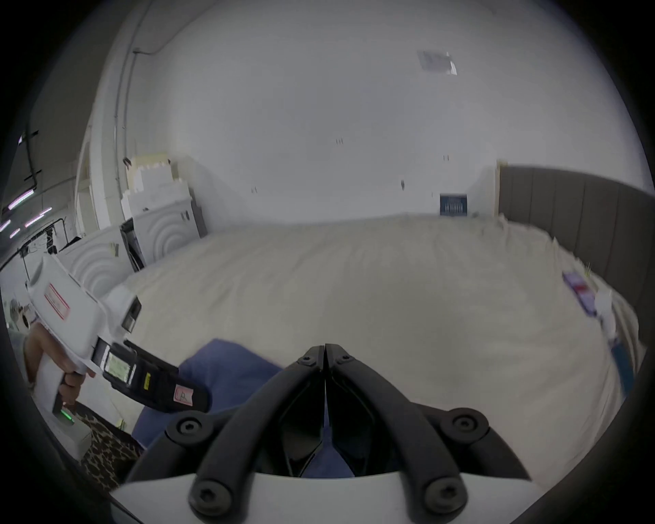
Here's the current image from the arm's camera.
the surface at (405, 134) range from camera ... 870 millimeters
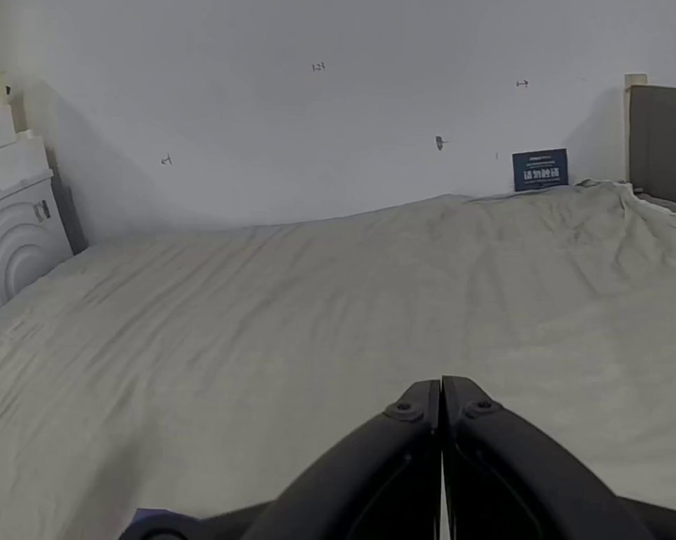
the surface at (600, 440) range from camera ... 333 millimeters
